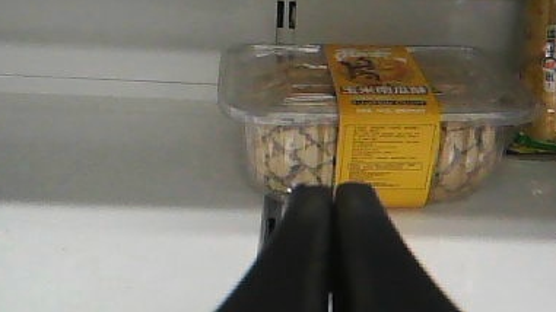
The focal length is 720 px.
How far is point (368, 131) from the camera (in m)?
0.505
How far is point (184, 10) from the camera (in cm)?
70.0
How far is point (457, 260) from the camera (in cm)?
49.4
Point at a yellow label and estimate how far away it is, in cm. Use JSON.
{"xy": [388, 108], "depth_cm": 50.7}
